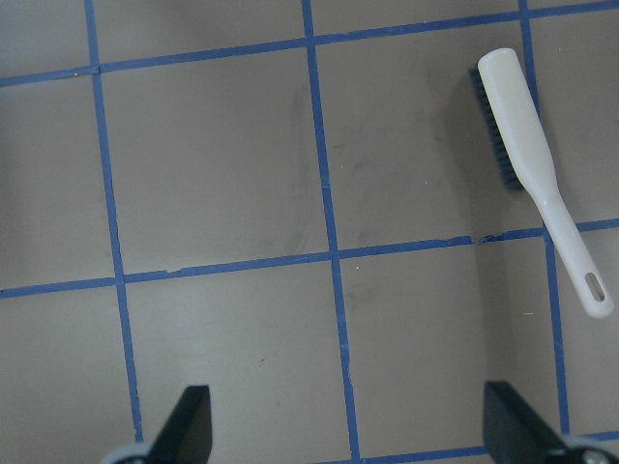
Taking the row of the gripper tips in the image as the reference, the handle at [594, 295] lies above it.
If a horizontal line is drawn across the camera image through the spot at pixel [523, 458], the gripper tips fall above it.
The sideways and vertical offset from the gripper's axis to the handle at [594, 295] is 9.7 inches to the right and 1.0 inches down.
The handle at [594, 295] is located 13.9 inches from the end effector's fingertips.
